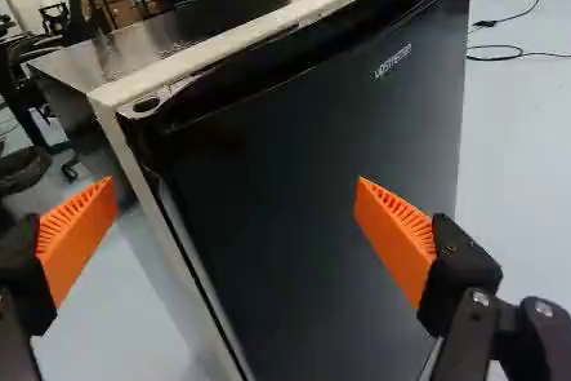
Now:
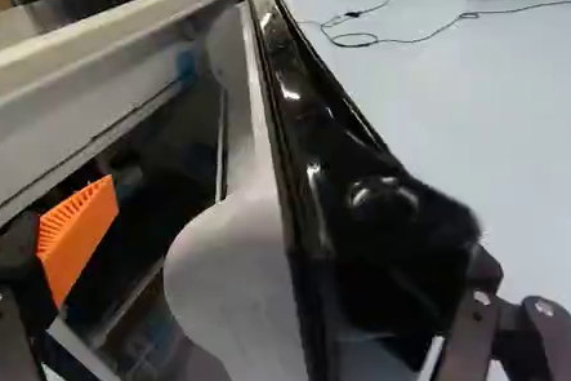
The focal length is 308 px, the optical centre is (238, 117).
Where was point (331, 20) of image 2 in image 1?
hidden
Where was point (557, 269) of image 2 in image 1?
out of view
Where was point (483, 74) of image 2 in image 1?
out of view
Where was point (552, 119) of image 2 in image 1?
out of view
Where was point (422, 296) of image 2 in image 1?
on the gripper
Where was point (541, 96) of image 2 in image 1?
out of view
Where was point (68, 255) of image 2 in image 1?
on the gripper
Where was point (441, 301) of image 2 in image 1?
on the gripper
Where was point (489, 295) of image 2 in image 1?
on the gripper
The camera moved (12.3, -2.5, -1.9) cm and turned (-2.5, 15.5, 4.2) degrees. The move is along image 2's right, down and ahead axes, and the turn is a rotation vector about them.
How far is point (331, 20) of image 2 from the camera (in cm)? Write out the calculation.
Match in image 1: hidden, so can't triangulate
Depth ≈ 272.1 cm
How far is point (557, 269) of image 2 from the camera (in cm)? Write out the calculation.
Match in image 1: out of view, so can't triangulate
Depth ≈ 72.5 cm
